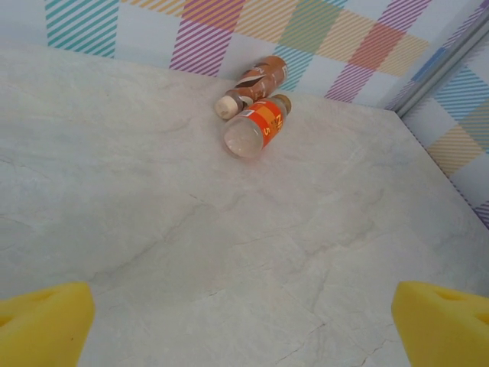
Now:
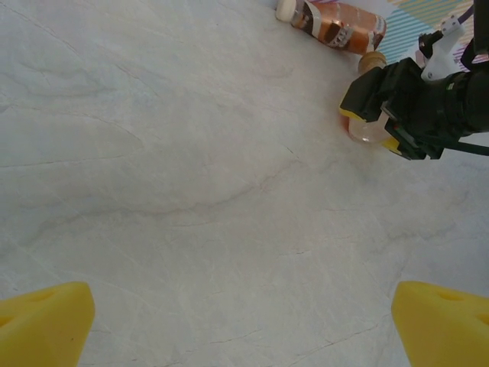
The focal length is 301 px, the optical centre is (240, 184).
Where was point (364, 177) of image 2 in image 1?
[274, 203]
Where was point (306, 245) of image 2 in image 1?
[218, 285]
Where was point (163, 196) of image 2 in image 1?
[58, 275]
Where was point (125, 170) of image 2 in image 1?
[14, 260]
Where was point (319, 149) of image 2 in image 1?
[224, 187]
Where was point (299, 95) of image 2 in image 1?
[198, 142]
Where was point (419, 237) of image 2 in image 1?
[339, 245]
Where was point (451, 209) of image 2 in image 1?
[369, 209]
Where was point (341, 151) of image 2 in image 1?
[247, 184]
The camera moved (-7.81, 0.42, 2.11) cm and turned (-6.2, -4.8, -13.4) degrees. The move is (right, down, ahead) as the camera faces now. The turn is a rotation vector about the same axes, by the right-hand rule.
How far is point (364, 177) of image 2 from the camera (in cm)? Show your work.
In image 1: (274, 203)
Lens distortion: small
Without the rotation = (274, 203) rotated by (6.2, 4.8, 13.4) degrees = (298, 181)
Shift in x = 298 - 364 = -66 px
Pixels from centre = 298 - 240 = 58 px
Depth = (focal length * move right - pixels from centre * move ahead) / shift = (301 * (-7.81) - 58 * 2.11) / (-66) = (-2350.81 - 122.38) / (-66) = -2473.19 / (-66) = 37.5 cm
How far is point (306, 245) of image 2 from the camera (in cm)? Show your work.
In image 1: (218, 285)
Lens distortion: small
Without the rotation = (218, 285) rotated by (6.2, 4.8, 13.4) degrees = (225, 245)
Shift in x = 225 - 306 = -81 px
Pixels from centre = 225 - 240 = -15 px
Depth = (focal length * move right - pixels from centre * move ahead) / shift = (301 * (-7.81) - (-15) * 2.11) / (-81) = (-2350.81 - (-31.65)) / (-81) = -2319.16 / (-81) = 28.6 cm
